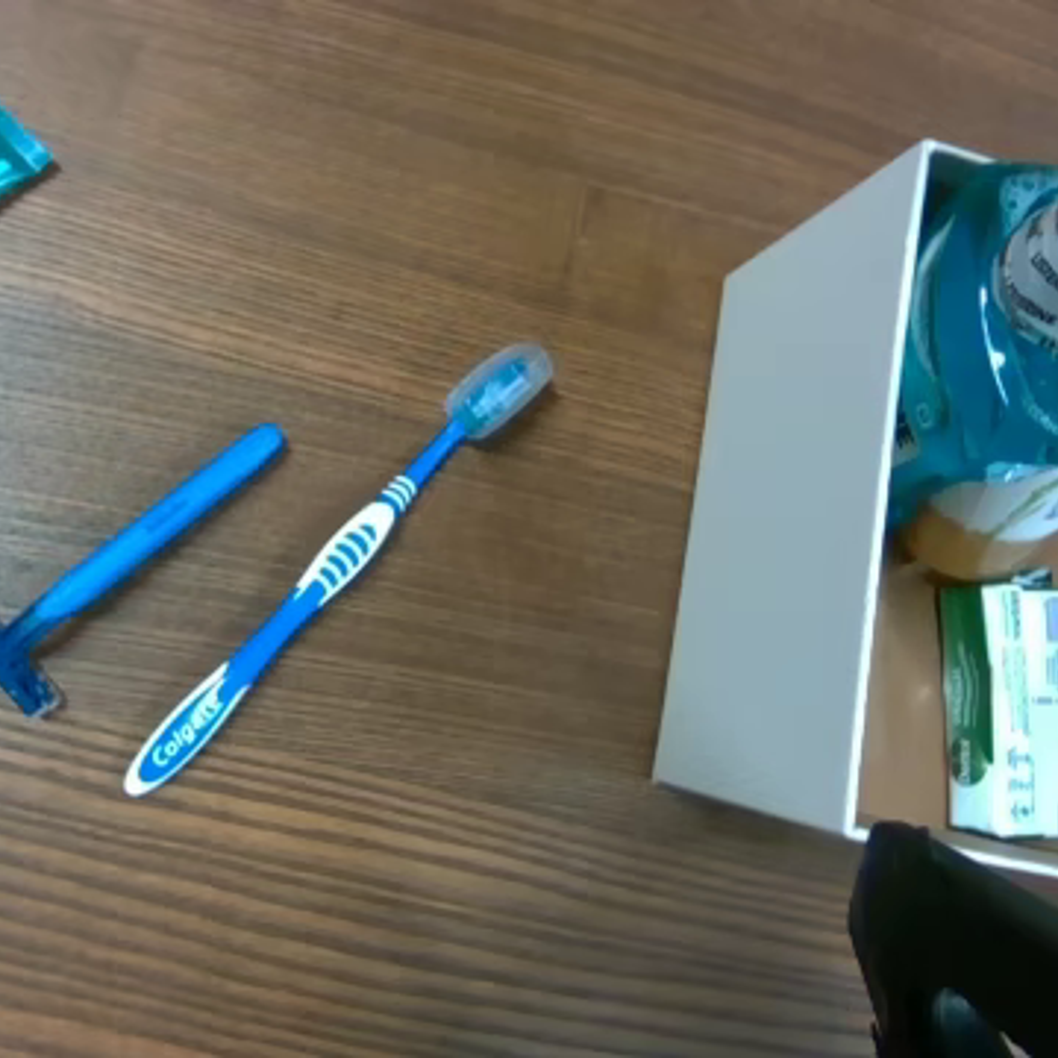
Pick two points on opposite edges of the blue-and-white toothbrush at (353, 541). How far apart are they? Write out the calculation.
Real span ≈ 18.7 cm
Edge pixels: (125, 785), (538, 346)
Span in the image = √((538 - 125)² + (785 - 346)²) = 603 px
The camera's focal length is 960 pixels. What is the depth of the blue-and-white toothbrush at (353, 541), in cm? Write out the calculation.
Depth = focal length · real span / span in the image = 960 · 18.7 / 603 = 29.8 cm
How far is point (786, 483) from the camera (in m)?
0.28
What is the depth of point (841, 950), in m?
0.33
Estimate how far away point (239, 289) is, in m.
0.31
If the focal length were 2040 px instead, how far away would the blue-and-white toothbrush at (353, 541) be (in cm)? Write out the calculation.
Depth = focal length · real span / span in the image = 2040 · 18.7 / 603 = 63.3 cm
